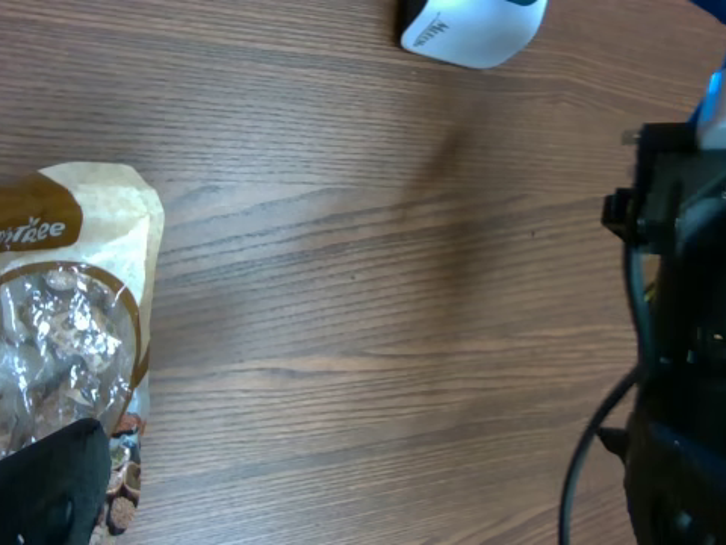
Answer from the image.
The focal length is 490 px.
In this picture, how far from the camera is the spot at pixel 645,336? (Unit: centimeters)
Approx. 22.2 cm

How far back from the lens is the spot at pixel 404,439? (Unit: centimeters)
Approx. 38.7 cm

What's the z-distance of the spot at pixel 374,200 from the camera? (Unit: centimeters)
Approx. 36.6 cm

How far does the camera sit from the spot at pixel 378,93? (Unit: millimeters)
Approx. 362 mm

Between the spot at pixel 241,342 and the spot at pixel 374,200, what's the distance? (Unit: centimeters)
Approx. 14.0 cm

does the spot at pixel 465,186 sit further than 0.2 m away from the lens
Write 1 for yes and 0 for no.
1

